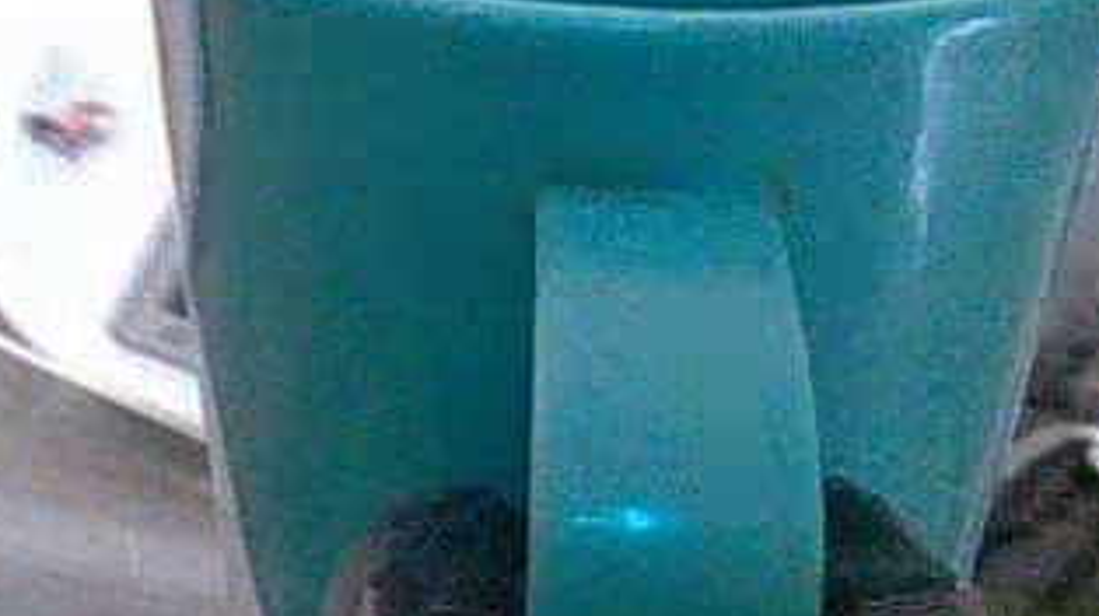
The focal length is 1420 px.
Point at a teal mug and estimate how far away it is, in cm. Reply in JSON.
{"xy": [631, 141], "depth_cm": 8.9}
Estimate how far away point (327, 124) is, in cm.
9.8
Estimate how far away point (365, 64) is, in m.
0.093
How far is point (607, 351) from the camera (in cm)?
7.9
